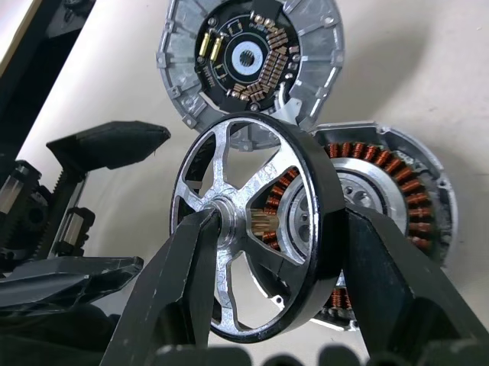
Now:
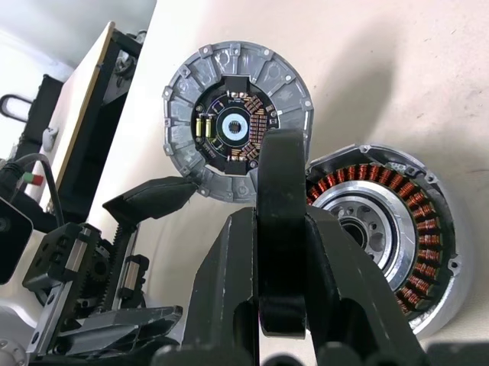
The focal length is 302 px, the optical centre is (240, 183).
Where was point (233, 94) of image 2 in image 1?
[258, 18]
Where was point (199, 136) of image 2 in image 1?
[203, 55]
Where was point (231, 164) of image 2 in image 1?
[229, 100]
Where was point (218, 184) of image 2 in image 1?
[209, 119]
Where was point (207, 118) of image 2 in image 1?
[218, 37]
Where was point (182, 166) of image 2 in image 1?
[173, 86]
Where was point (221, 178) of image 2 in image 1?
[213, 112]
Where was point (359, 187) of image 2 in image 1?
[363, 169]
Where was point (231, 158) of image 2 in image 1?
[232, 93]
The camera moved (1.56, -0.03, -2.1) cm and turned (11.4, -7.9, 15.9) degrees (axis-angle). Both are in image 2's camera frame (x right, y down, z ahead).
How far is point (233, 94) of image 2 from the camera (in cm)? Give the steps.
Match in image 1: (258, 18)
Lens distortion: small
Without the rotation = (258, 18) rotated by (-11.4, 7.9, -15.9) degrees = (262, 83)
Disparity in x = 262 − 233 = 29 px
Pixels from centre = 262 − 240 = 22 px
Depth = (focal length × move right − pixels from centre × move ahead) / disparity = (302 × 1.56 − 22 × (-2.1)) / 29 = (471.12 − (-46.2)) / 29 = 517.32 / 29 = 17.8 cm
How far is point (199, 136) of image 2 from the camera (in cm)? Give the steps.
Match in image 1: (203, 55)
Lens distortion: small
Without the rotation = (203, 55) rotated by (-11.4, 7.9, -15.9) degrees = (222, 130)
Disparity in x = 222 − 199 = 23 px
Pixels from centre = 222 − 240 = -18 px
Depth = (focal length × move right − pixels from centre × move ahead) / disparity = (302 × 1.56 − (-18) × (-2.1)) / 23 = (471.12 − 37.8) / 23 = 433.32 / 23 = 18.8 cm
